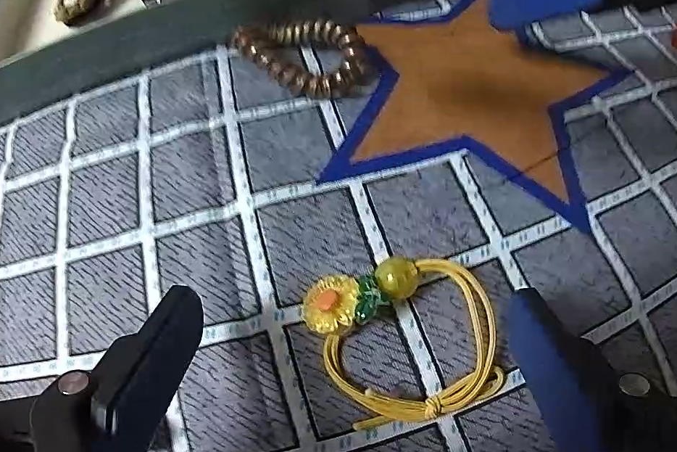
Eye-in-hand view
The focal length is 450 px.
depth at the brown spiral hair coil seen at (259, 46) ... 183 mm
width of the brown spiral hair coil seen at (259, 46) in scene ... 45 mm
the cream tray seen at (22, 62) depth ... 163 mm
